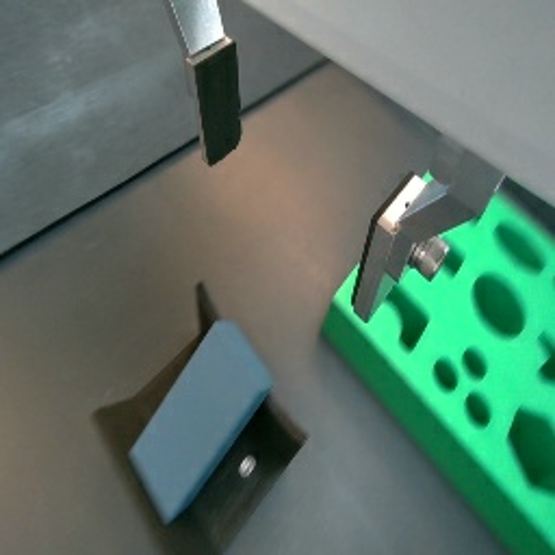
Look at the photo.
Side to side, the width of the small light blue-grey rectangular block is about 5.3 cm.
